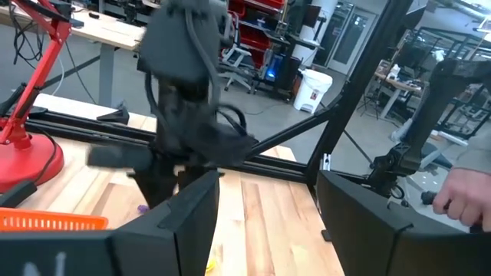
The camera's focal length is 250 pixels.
the orange bin at [19, 219] fingertip range ... 40 cm
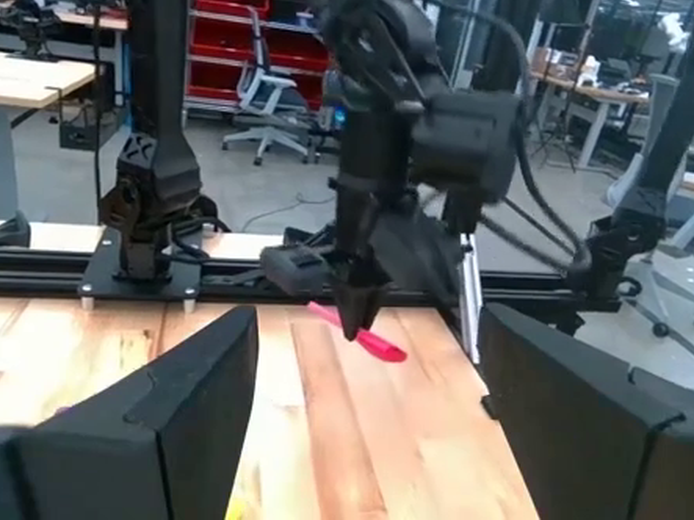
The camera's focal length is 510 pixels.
the pink marker at [376, 346] fingertip range ... 45 cm
